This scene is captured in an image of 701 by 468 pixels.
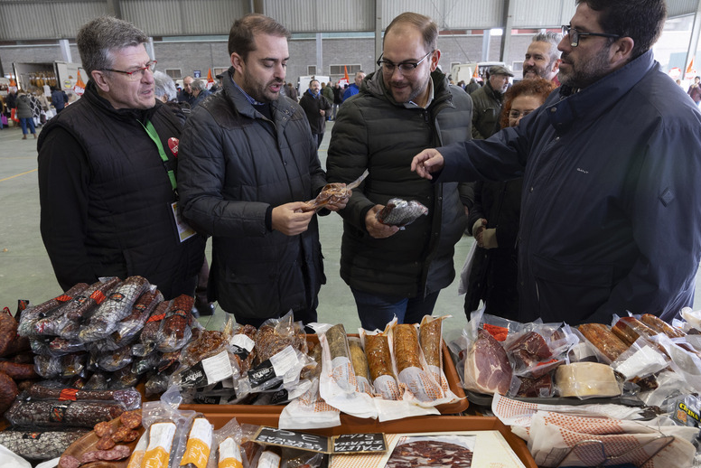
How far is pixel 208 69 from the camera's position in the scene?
912 inches

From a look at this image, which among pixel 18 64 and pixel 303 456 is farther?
pixel 18 64

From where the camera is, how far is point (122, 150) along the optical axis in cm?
216

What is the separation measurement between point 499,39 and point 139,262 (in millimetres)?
23850

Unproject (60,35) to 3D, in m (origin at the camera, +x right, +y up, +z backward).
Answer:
(-12.43, 8.40, -21.63)

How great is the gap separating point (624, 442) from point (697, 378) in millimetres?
397

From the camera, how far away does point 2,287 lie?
4.75 m

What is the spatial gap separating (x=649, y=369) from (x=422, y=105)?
1417 millimetres

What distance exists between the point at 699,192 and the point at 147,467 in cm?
180

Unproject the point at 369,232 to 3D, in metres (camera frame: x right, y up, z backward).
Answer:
(0.08, 0.00, -2.12)

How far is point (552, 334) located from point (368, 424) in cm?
69

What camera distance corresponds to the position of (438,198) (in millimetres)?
2351

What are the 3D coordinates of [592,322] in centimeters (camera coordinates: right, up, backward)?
(90, -33, -186)

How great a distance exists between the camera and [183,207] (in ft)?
6.73

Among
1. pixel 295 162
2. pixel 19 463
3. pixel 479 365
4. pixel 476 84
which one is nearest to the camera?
pixel 19 463

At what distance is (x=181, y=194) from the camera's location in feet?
6.80

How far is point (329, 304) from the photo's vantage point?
4343 millimetres

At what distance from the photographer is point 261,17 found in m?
2.09

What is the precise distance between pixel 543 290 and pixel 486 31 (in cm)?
2310

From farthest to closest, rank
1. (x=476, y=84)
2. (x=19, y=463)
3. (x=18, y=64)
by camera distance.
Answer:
1. (x=18, y=64)
2. (x=476, y=84)
3. (x=19, y=463)

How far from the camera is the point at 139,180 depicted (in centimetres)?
219

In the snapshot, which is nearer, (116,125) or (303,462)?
(303,462)

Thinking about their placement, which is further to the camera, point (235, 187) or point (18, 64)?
point (18, 64)
